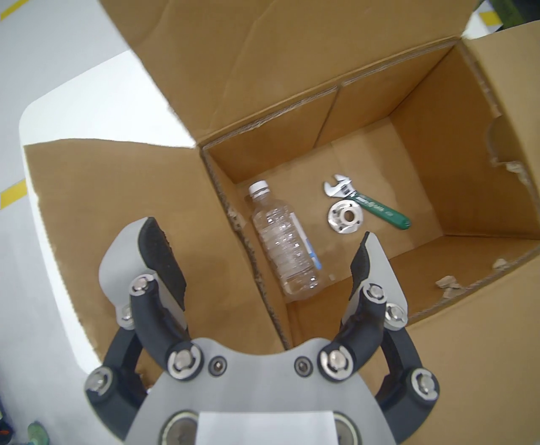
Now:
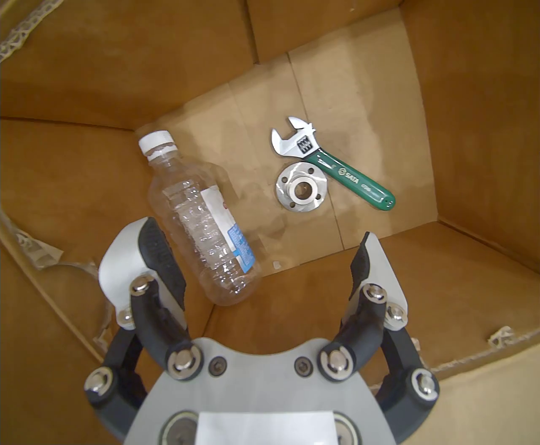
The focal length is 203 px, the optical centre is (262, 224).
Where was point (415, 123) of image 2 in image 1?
[410, 174]
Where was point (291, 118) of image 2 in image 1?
[335, 175]
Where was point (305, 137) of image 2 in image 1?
[345, 185]
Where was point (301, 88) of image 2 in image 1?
[339, 159]
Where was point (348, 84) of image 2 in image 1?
[366, 156]
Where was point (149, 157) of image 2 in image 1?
[253, 197]
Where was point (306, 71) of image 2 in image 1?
[341, 151]
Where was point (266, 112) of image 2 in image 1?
[320, 173]
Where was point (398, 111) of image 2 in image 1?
[398, 169]
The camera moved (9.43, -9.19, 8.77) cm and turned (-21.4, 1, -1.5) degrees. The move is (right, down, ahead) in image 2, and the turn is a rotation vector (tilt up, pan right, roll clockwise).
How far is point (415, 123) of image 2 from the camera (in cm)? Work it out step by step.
In image 1: (410, 174)
Lens distortion: too large to triangulate
Estimated depth ≈ 20.2 cm
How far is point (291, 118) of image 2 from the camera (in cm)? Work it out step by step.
In image 1: (335, 175)
Lens distortion: small
With the camera's turn undone = (335, 175) rotated by (21.4, -1, 1.5) degrees = (347, 85)
Parallax in x = 347 − 291 = 56 px
Pixels from centre = 347 − 262 = 85 px
Depth = (focal length × move right − pixels from centre × move ahead) ÷ parallax = (203 × 9.43 − 85 × 8.77) ÷ 56 = (1914.29 − 745.45) ÷ 56 = 1168.84 ÷ 56 = 20.9 cm
